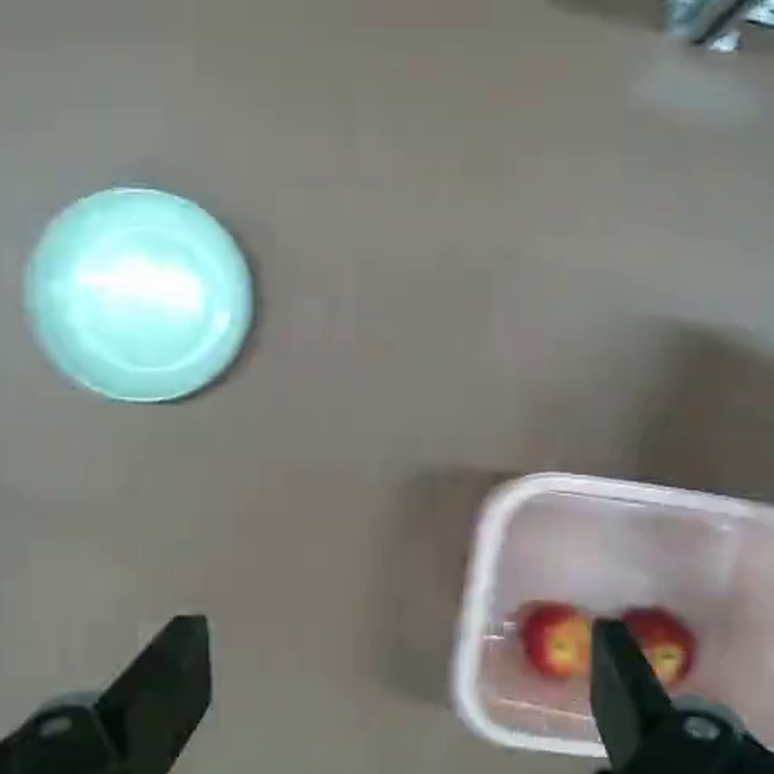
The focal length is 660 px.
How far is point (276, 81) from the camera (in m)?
0.638
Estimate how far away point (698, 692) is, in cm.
71.2
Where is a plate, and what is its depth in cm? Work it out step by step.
Pixel: (141, 291)
Edge pixels: (24, 294), (252, 294)
Span in the image = 252 − 24 = 228 px
Physical span ≈ 21.0 cm
Distance from the camera = focal length × physical span / span in the image = 660 × 21.0 / 228 = 60.8 cm
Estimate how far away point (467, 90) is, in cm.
65.8
